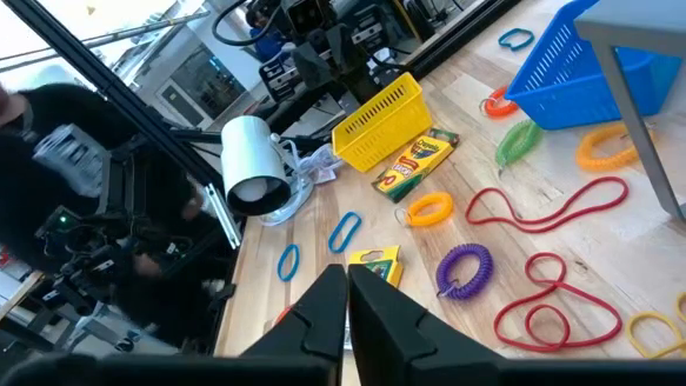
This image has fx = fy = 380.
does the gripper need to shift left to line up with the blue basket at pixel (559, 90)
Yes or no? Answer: No.
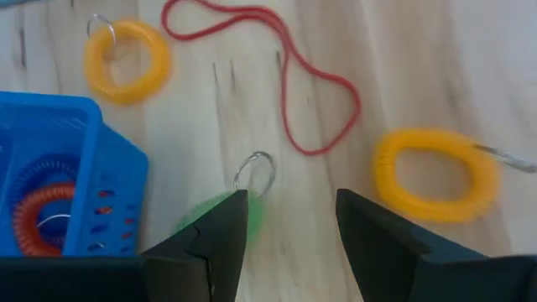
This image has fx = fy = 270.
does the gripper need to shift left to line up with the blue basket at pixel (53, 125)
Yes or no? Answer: Yes.
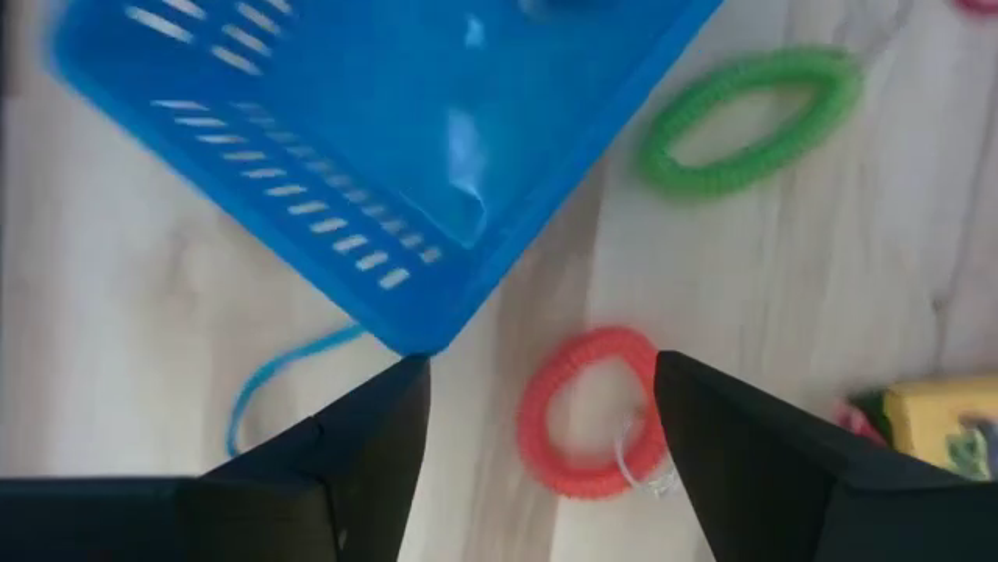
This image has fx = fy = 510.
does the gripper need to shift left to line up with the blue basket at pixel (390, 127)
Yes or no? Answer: Yes.
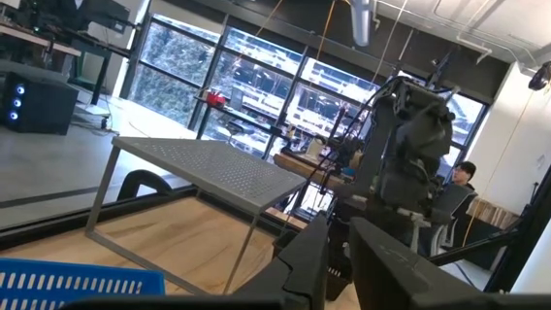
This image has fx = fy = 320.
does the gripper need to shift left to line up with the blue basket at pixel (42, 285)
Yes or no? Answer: Yes.
